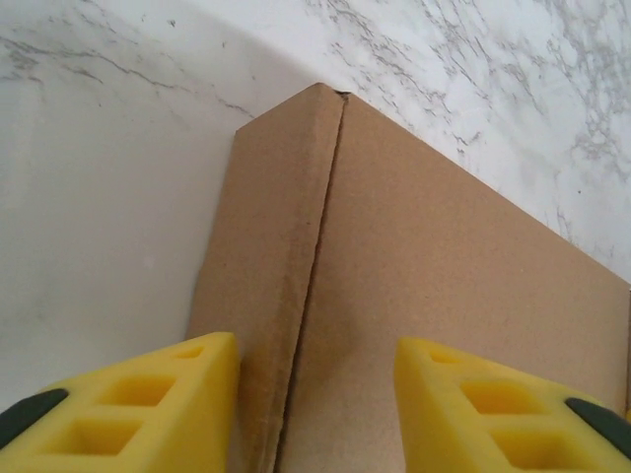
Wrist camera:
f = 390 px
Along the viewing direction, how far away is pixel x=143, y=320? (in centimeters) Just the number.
11.6
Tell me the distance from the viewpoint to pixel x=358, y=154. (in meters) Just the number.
0.106
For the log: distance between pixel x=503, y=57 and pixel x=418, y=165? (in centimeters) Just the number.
19.9
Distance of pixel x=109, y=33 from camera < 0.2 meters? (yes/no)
yes
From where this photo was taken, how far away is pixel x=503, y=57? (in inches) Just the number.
10.4
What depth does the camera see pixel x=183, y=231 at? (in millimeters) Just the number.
125
